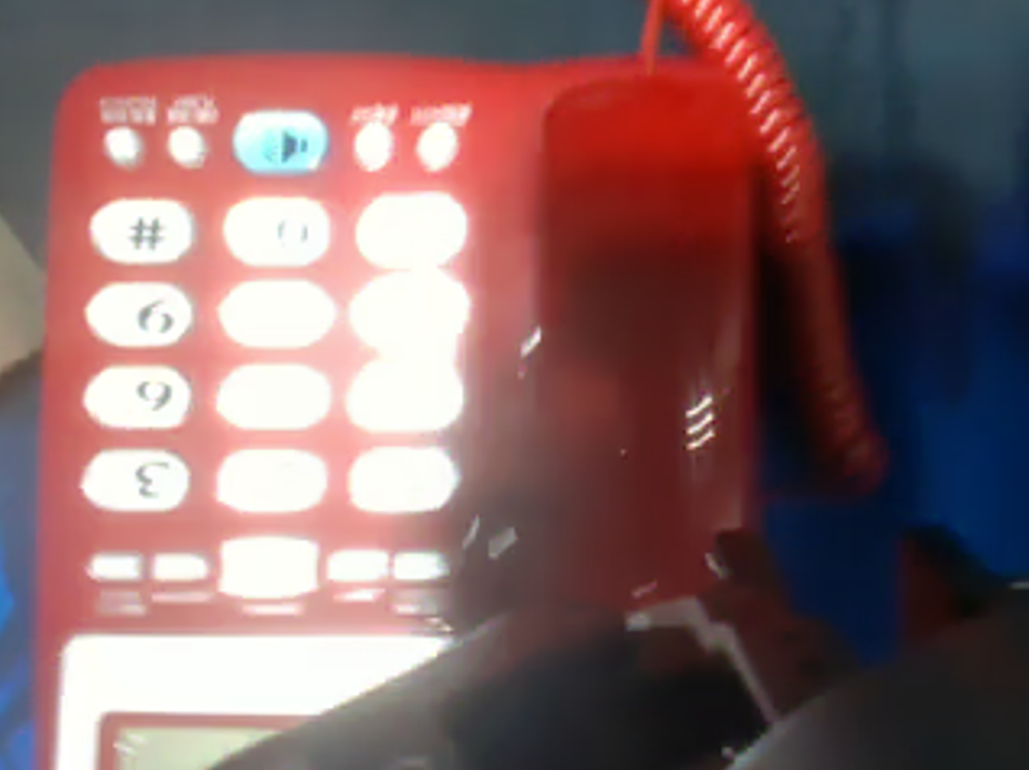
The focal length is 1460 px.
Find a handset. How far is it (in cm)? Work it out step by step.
Location: (642, 454)
Edges: (538, 338), (752, 338)
Span in the image = 752 - 538 = 214 px
True span ~ 4.8 cm
Depth = focal length * true span / span in the image = 1460 * 4.8 / 214 = 32.7 cm
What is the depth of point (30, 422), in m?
0.37
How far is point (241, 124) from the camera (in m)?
0.34
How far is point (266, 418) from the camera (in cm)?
33.1
